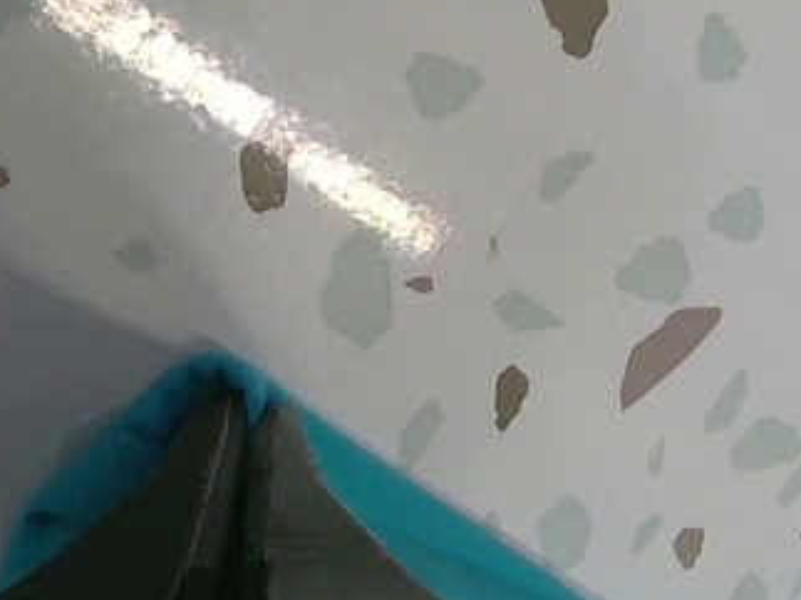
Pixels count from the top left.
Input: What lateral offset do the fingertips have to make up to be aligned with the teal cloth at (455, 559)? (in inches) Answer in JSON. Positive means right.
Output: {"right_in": 1.4}
